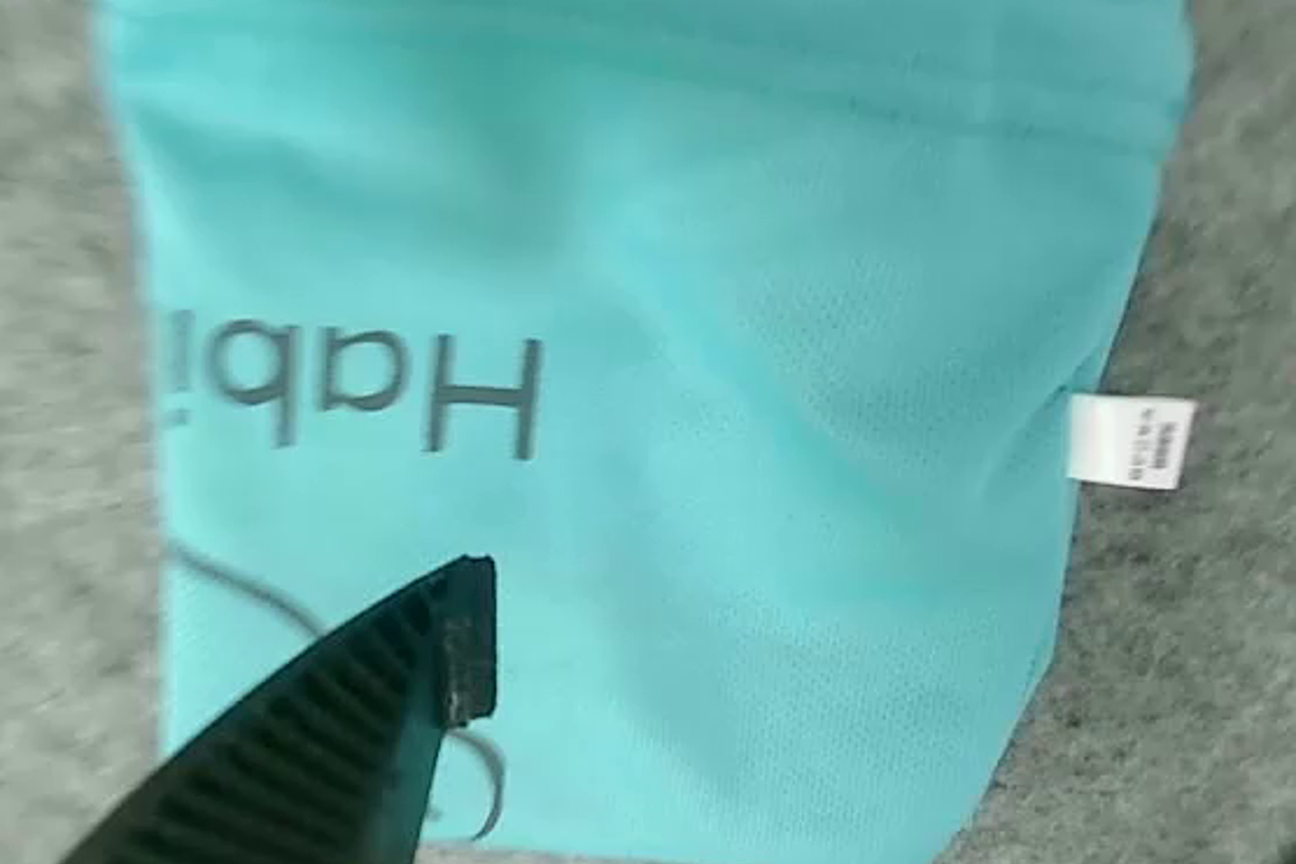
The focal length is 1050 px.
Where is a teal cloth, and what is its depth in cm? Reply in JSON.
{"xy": [646, 234], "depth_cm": 16.0}
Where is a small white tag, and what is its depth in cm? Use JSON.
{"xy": [1127, 443], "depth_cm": 17.9}
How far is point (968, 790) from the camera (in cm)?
21.0
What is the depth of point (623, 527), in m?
0.180
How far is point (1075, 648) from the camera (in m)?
0.198
